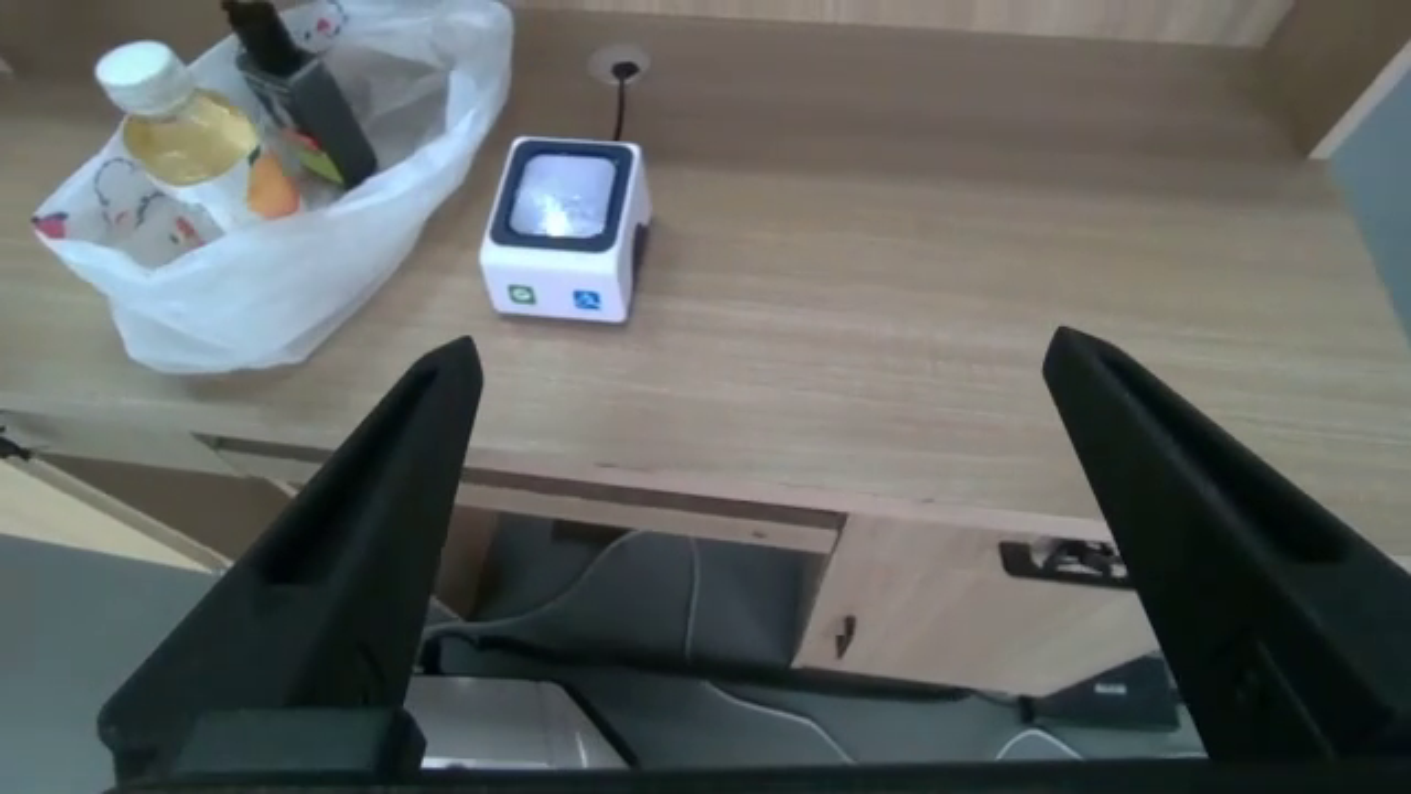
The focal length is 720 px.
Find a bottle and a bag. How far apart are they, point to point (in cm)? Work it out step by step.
Bottle: at (192, 142), depth ≈ 40.0 cm
Bag: at (228, 305), depth ≈ 43.2 cm
Difference in the image plane ≈ 8.8 cm
Depth difference = 43.2 - 40.0 = 3.2 cm
Distance = √(difference in the image plane² + depth difference²) = √(8.8² + 3.2²) = 9.4 cm
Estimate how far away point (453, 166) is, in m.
0.526
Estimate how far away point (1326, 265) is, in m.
0.520
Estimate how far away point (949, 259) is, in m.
0.527
